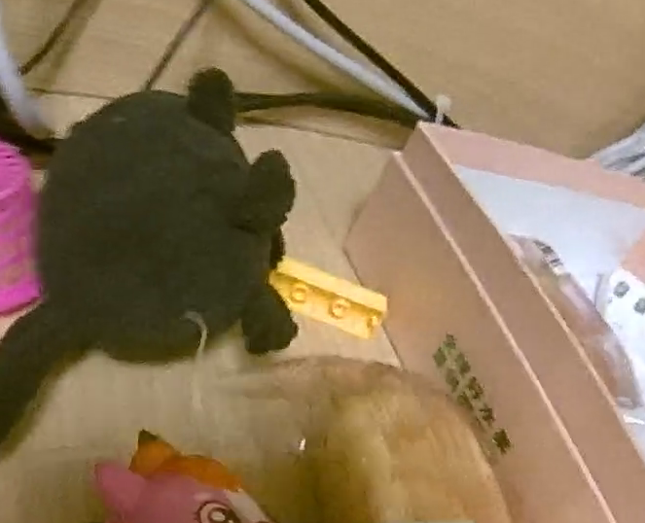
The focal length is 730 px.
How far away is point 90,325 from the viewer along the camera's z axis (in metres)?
0.192

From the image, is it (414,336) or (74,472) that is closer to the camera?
(74,472)

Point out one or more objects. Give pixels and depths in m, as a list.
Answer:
- pink box (567, 349): 0.200 m
- bagged bread (402, 475): 0.175 m

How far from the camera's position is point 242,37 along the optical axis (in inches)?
13.23

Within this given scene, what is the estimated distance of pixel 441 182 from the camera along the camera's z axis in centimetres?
25.7

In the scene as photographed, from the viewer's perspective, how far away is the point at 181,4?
315 mm

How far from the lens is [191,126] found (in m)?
0.206

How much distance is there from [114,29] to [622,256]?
0.281 meters

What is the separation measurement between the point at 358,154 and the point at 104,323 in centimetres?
22.1

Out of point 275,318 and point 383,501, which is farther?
point 275,318

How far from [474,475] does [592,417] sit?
0.037m

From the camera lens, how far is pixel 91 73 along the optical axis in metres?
0.323

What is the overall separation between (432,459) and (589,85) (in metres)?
0.303

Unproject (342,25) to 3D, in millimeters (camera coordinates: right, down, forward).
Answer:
(12, -111, 333)

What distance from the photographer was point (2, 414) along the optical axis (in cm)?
17.5

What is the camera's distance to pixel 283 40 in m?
0.343

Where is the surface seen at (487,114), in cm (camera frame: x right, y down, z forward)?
(9.4, -8.4, 40.3)
